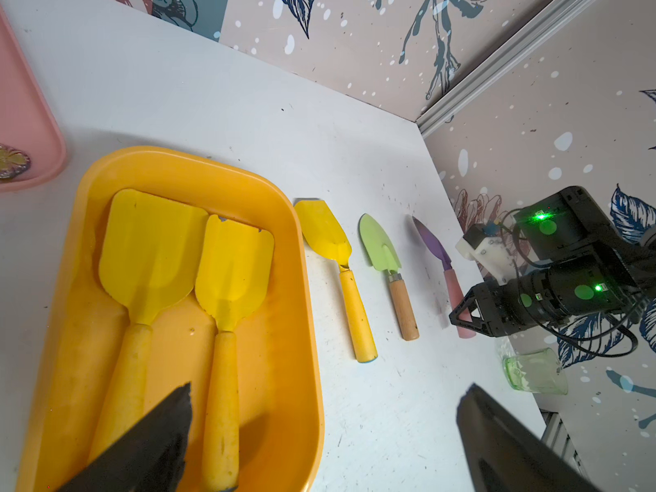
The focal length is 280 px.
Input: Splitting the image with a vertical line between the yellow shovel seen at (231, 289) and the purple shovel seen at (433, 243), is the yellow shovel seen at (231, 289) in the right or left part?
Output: Left.
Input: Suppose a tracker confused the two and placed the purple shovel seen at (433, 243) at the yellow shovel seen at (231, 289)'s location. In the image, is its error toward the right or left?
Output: Left.
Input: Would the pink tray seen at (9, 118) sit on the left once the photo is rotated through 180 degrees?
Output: No.
